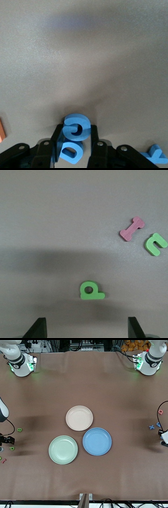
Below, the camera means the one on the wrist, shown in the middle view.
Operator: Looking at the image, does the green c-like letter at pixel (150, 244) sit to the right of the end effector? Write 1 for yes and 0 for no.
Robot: 1
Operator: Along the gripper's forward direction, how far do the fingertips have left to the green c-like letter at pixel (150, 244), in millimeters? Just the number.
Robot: 46
